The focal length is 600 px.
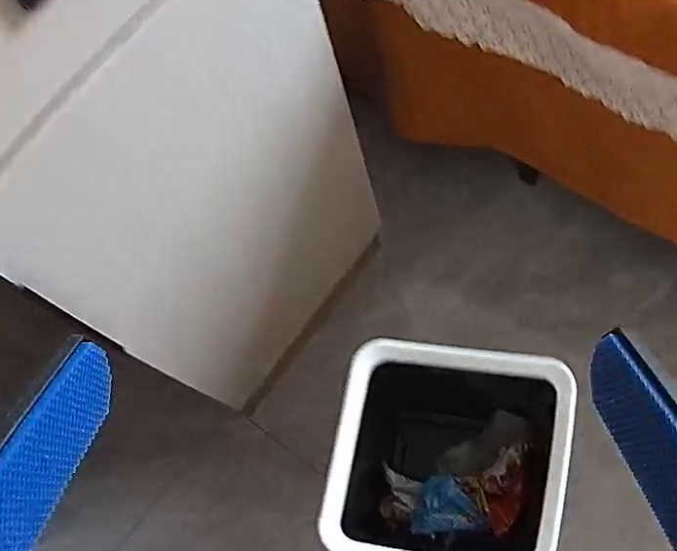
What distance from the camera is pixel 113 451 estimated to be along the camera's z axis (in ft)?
2.89

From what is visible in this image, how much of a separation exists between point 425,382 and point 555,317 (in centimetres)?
29.6

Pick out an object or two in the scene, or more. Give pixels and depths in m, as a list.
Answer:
- bin (357, 448): 0.551 m
- white cabinet (119, 120): 0.369 m

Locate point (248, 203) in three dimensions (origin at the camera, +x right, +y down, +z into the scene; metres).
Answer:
(-0.083, -0.066, 0.551)

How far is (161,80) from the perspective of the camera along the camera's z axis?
14.98 inches

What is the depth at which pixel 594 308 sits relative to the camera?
822 millimetres

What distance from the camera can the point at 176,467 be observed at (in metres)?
0.85

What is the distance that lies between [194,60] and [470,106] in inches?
17.34

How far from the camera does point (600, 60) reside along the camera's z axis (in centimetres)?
49.9

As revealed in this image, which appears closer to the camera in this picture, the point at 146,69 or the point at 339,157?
the point at 146,69

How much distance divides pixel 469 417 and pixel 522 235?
296 millimetres

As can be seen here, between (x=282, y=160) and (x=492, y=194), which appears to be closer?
(x=282, y=160)

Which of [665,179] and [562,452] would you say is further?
[665,179]

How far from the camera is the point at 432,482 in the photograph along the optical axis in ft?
2.17

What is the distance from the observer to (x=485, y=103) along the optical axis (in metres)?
0.72

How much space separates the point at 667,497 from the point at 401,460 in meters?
0.73

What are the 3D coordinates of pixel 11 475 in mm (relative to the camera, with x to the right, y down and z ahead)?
(-49, 32, 78)

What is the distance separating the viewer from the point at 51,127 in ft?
1.07
